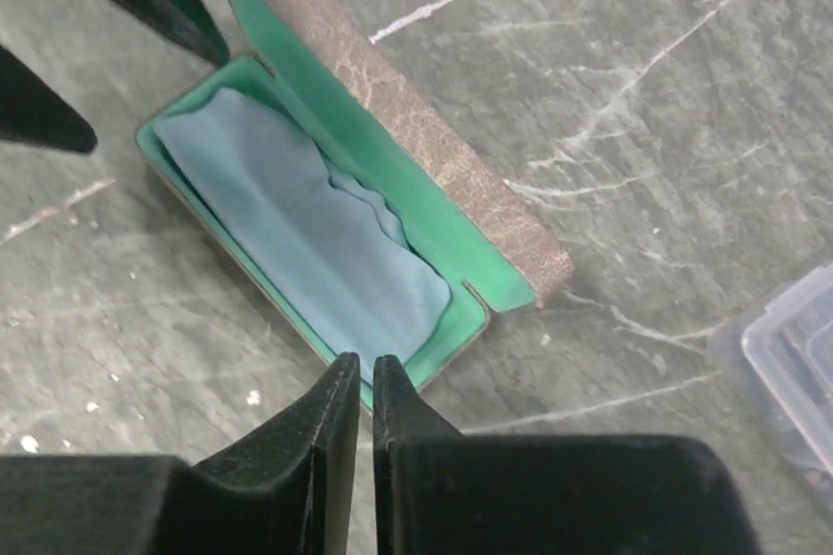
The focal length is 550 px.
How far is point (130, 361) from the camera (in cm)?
23.3
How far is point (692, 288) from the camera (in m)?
0.253
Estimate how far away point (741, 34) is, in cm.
27.0
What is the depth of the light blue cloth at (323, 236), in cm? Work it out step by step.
Actual span ≈ 13.9 cm
Edge pixels: (210, 102), (418, 347)
Apparent span = √((418 - 210)² + (347 - 102)²) = 321 px
Depth = focal length · actual span / apparent span = 550 · 13.9 / 321 = 23.8 cm
